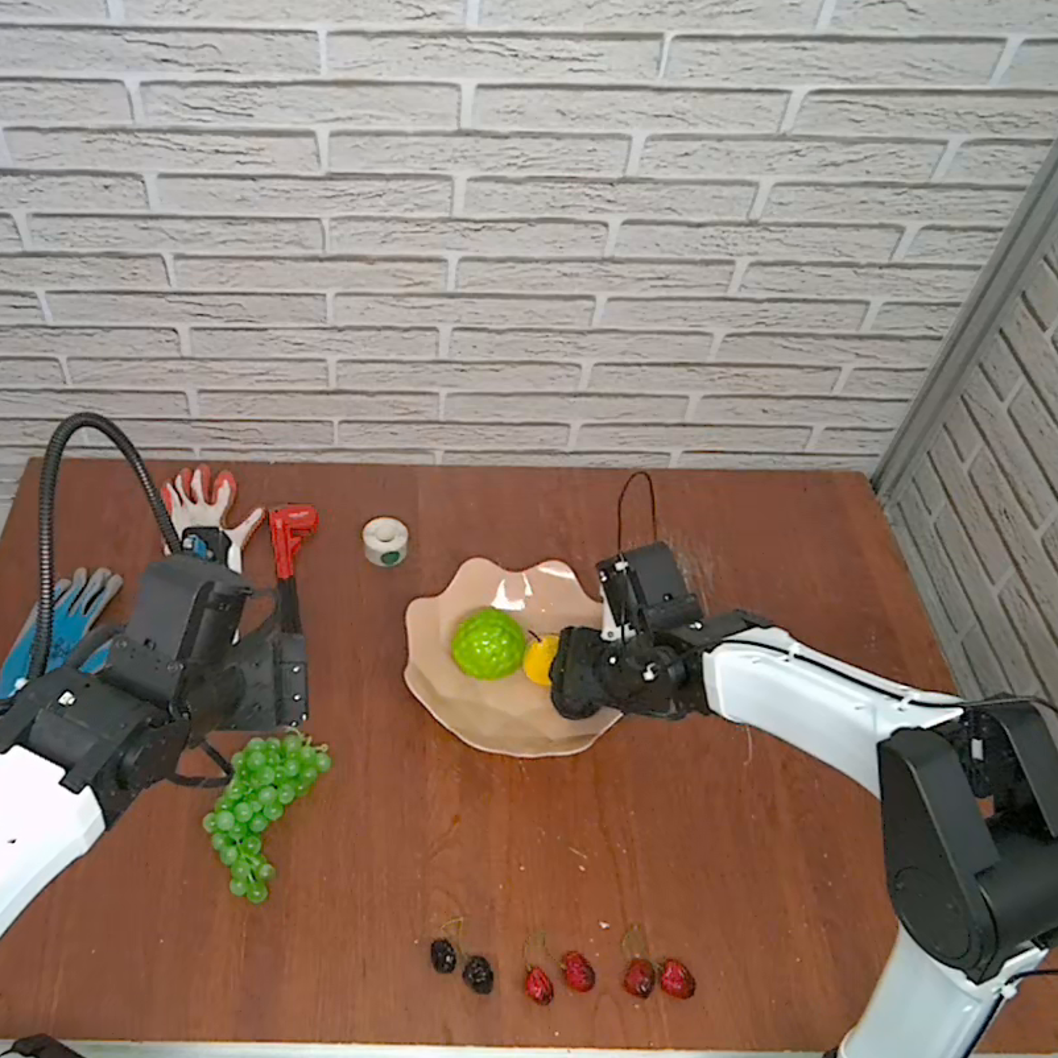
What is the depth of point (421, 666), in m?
0.998
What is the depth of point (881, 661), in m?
1.081
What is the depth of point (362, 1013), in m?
0.829
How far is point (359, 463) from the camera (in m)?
1.257
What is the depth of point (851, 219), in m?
1.015
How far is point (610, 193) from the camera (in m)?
0.996
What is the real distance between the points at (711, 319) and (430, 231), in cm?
35.2
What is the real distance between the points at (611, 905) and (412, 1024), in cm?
21.5
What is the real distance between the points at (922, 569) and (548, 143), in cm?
72.8
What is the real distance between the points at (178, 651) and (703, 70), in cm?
74.3
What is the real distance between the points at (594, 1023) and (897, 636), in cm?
58.6
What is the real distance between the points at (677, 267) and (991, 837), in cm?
73.8
